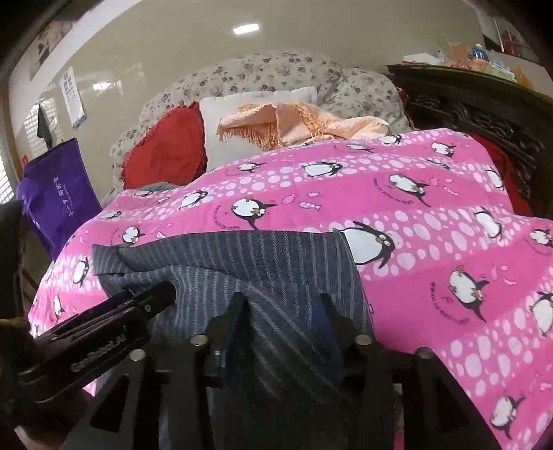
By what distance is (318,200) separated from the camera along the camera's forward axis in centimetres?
22.2

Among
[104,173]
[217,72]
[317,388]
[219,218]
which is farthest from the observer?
[104,173]

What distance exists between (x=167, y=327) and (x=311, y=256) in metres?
0.11

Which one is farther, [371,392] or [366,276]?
[366,276]

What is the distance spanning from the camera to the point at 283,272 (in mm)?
129

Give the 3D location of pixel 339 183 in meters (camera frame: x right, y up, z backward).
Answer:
(0.072, 0.070, -0.235)

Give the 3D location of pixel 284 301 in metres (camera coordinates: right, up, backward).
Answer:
(0.004, -0.033, -0.120)

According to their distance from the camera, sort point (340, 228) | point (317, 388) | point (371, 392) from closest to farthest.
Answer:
point (371, 392)
point (317, 388)
point (340, 228)

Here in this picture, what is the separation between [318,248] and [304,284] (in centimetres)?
2.4

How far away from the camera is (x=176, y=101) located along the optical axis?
638 mm

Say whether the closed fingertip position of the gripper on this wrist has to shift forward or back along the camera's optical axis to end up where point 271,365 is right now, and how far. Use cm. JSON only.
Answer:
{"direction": "back", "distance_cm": 3.1}

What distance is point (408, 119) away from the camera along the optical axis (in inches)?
27.91

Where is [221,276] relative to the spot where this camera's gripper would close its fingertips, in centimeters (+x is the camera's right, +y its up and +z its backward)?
(-3.8, 1.6, -0.6)

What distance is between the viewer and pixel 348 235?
0.18 metres

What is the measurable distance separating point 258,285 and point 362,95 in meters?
0.82

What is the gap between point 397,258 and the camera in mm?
162

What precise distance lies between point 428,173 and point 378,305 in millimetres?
206

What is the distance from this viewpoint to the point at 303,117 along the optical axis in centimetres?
48.8

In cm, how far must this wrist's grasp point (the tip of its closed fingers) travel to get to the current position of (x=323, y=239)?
4.9

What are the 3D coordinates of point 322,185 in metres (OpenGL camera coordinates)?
(0.051, 0.069, -0.238)

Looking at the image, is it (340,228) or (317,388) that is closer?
(317,388)

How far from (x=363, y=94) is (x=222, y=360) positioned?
88.0 centimetres

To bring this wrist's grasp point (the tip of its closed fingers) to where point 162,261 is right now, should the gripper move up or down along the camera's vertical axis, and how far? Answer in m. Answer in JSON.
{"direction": "up", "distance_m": 0.022}

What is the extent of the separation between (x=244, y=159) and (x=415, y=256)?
34.0cm

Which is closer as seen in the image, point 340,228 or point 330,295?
point 330,295

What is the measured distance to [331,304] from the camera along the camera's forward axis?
100 millimetres

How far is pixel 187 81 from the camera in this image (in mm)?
614
